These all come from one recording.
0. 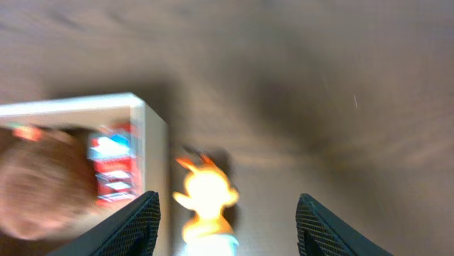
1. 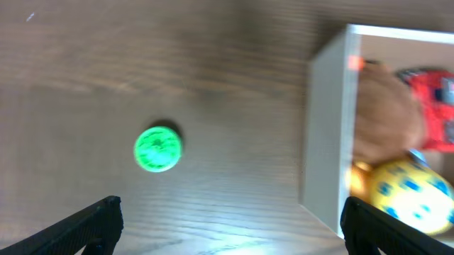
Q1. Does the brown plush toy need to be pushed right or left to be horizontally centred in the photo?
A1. left

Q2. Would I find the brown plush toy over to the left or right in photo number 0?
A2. left

